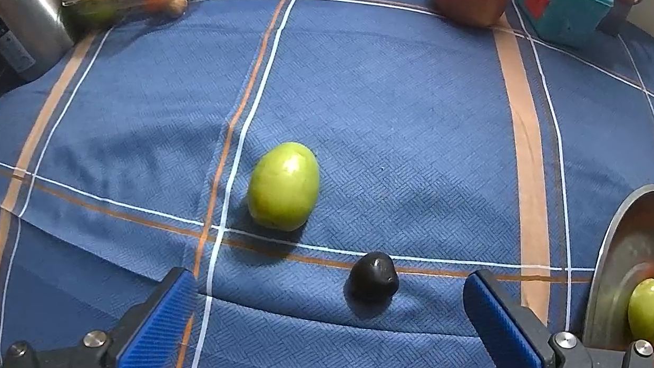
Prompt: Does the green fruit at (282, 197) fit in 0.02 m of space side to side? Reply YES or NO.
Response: NO.

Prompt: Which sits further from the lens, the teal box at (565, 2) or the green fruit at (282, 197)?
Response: teal box

